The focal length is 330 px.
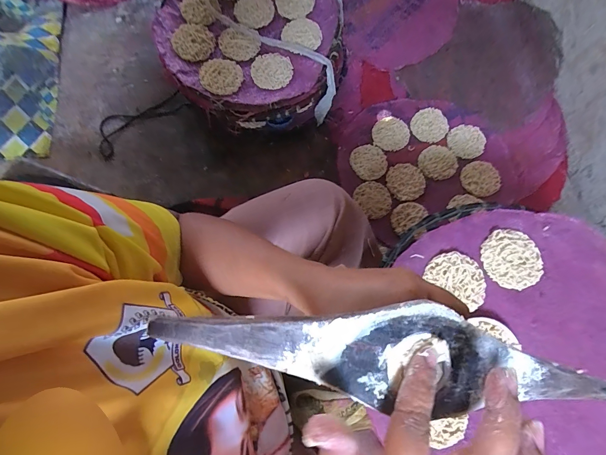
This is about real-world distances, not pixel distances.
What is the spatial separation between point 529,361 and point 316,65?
56.3 centimetres

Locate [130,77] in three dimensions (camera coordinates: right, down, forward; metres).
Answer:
(-0.402, -0.350, 0.763)

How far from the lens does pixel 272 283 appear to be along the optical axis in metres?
0.265

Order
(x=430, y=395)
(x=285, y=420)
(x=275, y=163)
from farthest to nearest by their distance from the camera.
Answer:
(x=275, y=163) → (x=285, y=420) → (x=430, y=395)

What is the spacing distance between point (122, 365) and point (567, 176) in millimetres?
811

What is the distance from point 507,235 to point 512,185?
30.4 cm

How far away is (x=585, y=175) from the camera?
63.0 centimetres

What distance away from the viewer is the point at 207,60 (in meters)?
0.616

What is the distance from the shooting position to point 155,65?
783 mm

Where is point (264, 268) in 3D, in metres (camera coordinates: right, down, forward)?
(-0.033, 0.035, 0.280)

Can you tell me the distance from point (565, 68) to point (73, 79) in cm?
104.7

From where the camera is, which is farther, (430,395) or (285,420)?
(285,420)

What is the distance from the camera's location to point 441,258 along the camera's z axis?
1.380ft

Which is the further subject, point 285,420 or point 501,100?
point 501,100

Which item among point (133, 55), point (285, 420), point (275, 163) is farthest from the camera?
point (133, 55)

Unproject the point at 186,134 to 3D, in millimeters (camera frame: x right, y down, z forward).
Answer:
(-266, -212, 749)

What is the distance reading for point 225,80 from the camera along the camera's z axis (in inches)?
23.52

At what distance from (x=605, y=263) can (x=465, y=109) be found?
0.409 metres

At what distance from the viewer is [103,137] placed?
0.724m

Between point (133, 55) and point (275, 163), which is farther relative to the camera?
point (133, 55)

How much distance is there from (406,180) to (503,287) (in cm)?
30.6

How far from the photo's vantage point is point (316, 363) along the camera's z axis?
188 millimetres

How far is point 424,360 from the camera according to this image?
18.8 centimetres
